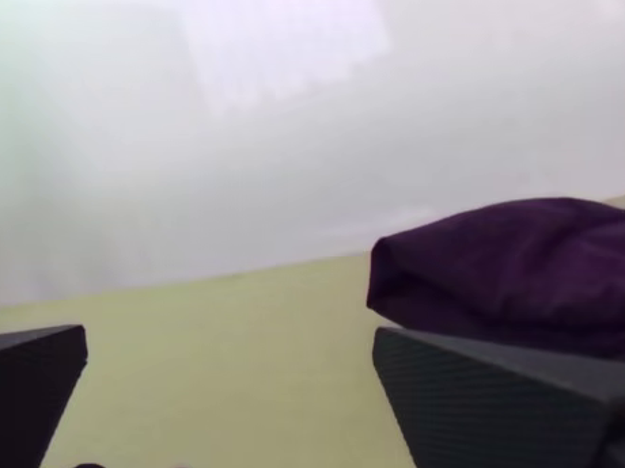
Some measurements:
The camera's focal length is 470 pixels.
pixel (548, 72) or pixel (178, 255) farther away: pixel (178, 255)
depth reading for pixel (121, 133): 0.758 meters
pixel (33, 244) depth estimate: 0.919 meters
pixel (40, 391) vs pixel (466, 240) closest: pixel (40, 391)
